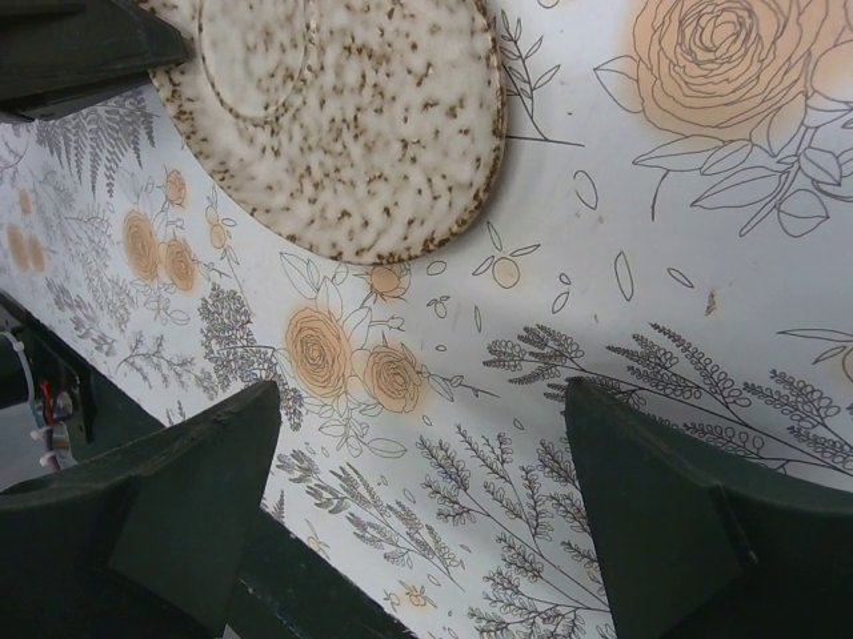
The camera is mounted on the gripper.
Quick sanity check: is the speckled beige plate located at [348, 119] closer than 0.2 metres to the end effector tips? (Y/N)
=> Y
